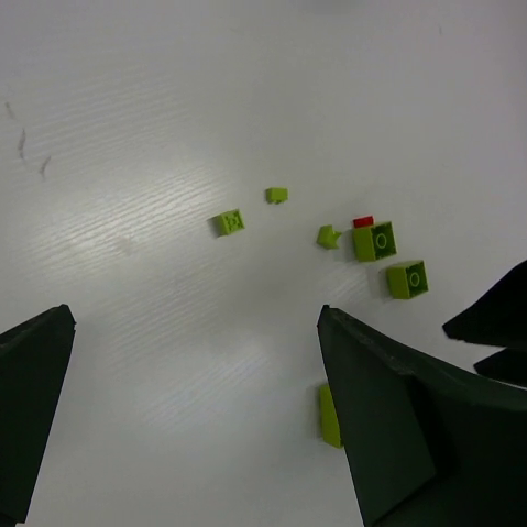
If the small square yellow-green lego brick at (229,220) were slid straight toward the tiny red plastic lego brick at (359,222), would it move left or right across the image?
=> Right.
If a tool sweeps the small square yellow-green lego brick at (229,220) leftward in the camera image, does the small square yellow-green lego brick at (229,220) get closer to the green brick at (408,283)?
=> No.
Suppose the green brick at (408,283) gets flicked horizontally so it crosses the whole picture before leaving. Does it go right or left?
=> Left.
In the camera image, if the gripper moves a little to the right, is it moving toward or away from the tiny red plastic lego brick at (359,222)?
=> Toward.
